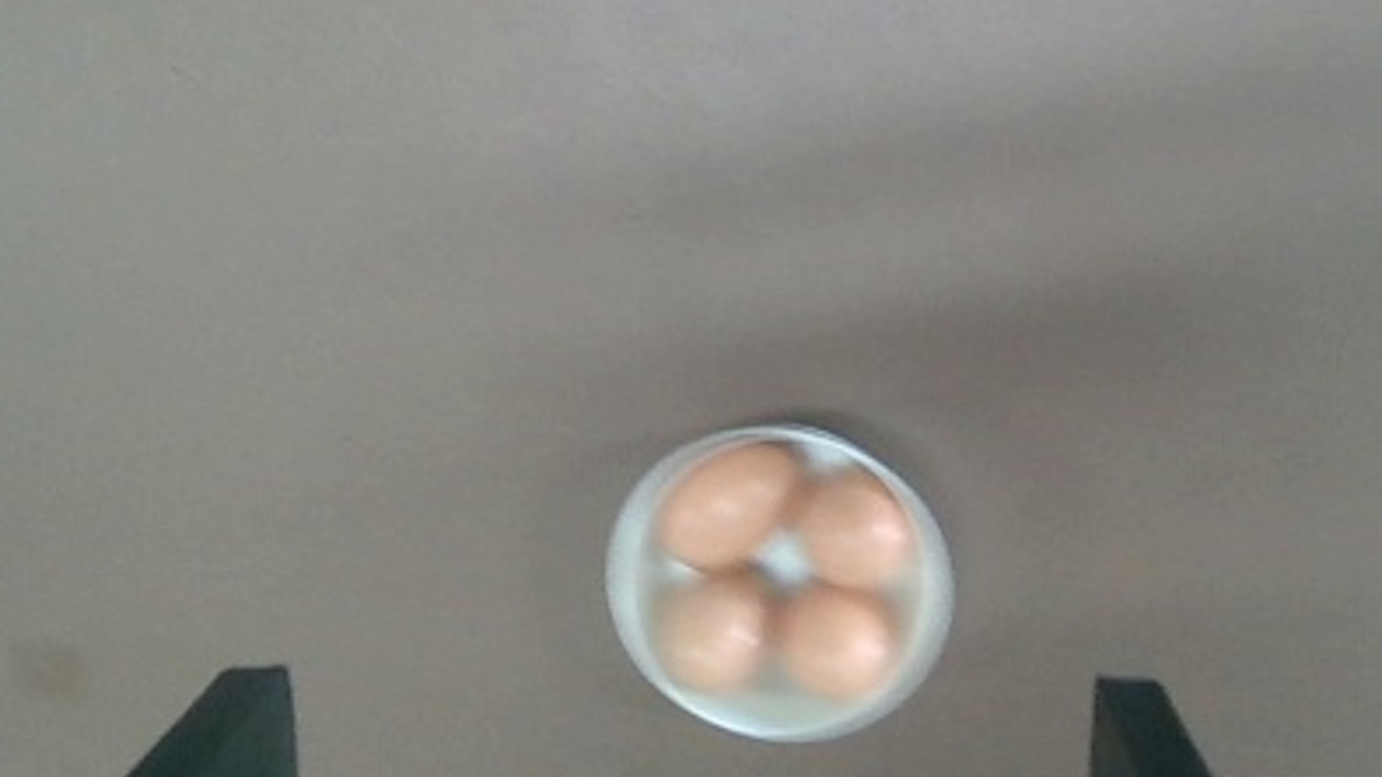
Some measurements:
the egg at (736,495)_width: 3.8 centimeters
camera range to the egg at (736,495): 49.9 centimeters
